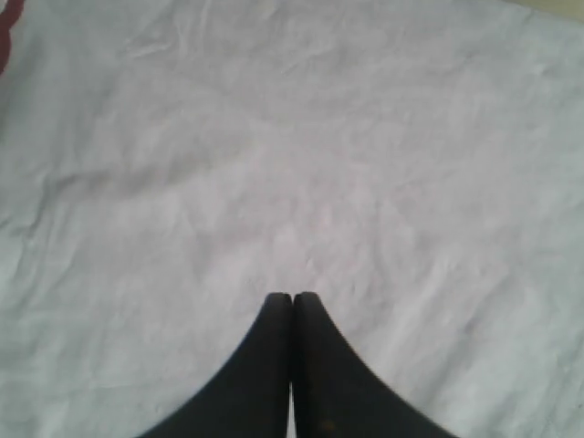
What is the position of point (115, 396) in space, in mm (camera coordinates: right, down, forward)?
(-99, 112, 258)

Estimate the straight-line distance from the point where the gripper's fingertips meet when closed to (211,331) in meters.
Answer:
0.147

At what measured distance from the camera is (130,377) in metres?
0.258

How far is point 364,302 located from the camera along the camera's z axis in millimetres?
243

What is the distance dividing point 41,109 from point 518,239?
11.59 inches

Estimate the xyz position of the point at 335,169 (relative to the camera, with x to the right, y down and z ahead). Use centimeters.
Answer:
(2.6, -1.8, 25.4)

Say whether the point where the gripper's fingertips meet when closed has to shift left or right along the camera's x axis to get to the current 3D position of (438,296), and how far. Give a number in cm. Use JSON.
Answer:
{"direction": "right", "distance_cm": 7.6}

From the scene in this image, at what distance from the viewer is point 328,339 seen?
0.298 ft

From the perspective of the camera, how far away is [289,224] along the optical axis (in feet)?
0.835

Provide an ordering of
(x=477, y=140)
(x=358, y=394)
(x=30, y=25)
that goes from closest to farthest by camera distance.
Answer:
1. (x=358, y=394)
2. (x=477, y=140)
3. (x=30, y=25)

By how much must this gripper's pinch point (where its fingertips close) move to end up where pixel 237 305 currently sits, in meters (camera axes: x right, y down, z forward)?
(-0.031, 0.025, 0.133)

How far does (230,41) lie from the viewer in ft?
0.909

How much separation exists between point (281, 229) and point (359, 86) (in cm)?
9.4

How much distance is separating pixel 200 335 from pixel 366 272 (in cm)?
10.0

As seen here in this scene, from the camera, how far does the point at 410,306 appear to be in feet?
0.787

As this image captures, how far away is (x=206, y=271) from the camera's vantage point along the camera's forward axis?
0.849ft

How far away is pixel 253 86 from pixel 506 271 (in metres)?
0.174

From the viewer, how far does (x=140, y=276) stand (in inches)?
10.44

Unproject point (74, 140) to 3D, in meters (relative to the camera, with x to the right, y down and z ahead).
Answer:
(-0.136, -0.038, 0.286)

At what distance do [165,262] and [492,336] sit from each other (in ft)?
0.597

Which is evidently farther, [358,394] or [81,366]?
[81,366]

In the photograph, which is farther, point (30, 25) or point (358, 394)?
point (30, 25)

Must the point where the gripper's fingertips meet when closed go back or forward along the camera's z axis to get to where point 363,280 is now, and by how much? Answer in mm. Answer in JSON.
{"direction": "forward", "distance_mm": 125}

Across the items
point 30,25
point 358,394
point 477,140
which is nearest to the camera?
point 358,394

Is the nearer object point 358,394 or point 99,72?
point 358,394

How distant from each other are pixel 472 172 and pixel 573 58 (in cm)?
7.9

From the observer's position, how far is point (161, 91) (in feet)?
0.922
